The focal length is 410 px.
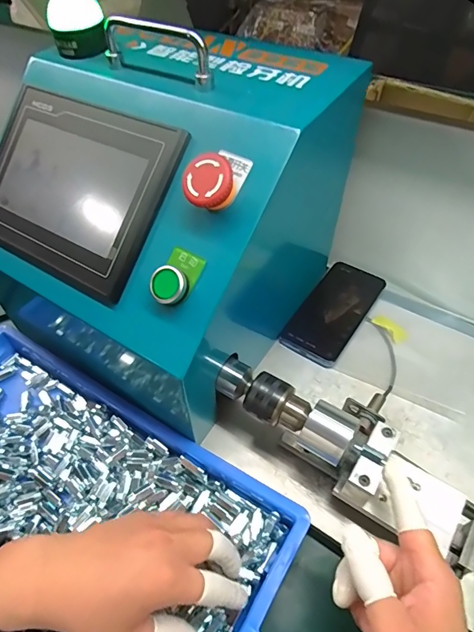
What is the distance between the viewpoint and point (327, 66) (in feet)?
1.214

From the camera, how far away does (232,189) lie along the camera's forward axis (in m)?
0.311

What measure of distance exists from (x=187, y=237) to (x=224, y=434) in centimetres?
21.6

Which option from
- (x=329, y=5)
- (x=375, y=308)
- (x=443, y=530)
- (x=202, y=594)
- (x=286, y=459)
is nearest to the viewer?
(x=202, y=594)

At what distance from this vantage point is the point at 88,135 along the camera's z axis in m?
0.373

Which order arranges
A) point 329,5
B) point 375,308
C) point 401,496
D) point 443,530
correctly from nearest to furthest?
point 401,496 < point 443,530 < point 375,308 < point 329,5

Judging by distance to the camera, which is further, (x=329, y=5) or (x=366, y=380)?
(x=329, y=5)

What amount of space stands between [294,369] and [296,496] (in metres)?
0.140

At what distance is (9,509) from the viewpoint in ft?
1.288

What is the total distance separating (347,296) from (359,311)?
2.8 centimetres

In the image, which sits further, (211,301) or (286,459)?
(286,459)

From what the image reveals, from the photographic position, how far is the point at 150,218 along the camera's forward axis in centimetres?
33.8

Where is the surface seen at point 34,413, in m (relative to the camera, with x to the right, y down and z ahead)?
(-0.233, 0.112, 0.456)

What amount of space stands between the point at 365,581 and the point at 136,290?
265mm

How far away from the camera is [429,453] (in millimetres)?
417

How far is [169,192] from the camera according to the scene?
0.336m

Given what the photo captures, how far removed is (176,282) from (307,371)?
22.8cm

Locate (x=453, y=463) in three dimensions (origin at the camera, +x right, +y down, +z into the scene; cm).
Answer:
(20.8, 14.3, 41.1)

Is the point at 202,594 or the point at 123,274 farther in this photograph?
the point at 123,274

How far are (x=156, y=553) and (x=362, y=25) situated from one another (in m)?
1.355

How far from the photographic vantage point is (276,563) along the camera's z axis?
1.111 feet

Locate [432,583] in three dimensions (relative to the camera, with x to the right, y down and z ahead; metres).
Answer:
(0.126, 0.175, 0.271)

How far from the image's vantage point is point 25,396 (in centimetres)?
47.3
